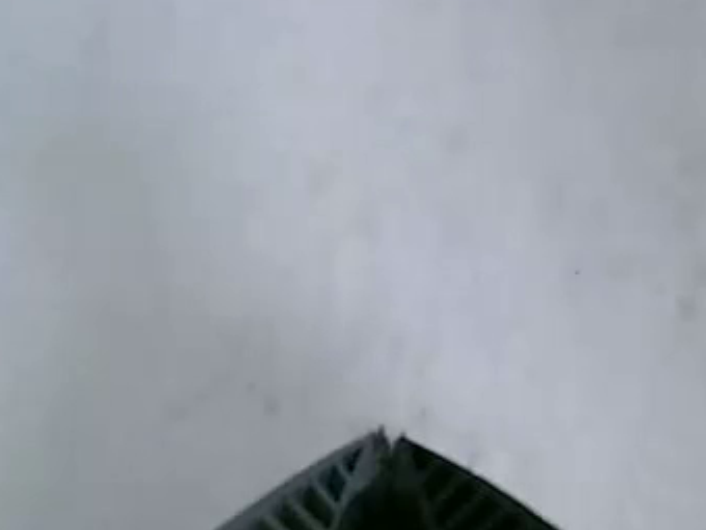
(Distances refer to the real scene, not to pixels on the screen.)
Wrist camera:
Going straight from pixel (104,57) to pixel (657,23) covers 11 centimetres.
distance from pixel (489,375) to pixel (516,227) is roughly 3 centimetres
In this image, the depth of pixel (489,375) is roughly 17 centimetres.
